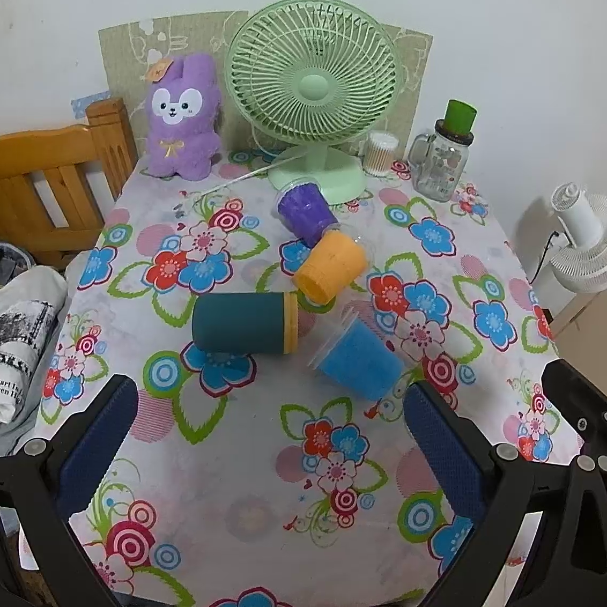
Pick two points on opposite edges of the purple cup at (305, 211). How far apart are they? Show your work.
Actual size ≈ 6.6 cm
Opposite edges: (286, 225), (324, 199)
Apparent size = sqrt((324 - 286)^2 + (225 - 199)^2) = 46 px
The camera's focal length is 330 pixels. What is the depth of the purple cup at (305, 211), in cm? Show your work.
Depth = focal length * actual size / apparent size = 330 * 6.6 / 46 = 47.3 cm
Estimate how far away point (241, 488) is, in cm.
27.7
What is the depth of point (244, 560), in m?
0.229
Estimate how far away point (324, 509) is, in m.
0.262
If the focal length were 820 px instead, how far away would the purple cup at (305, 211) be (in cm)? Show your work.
Depth = focal length * actual size / apparent size = 820 * 6.6 / 46 = 117.7 cm
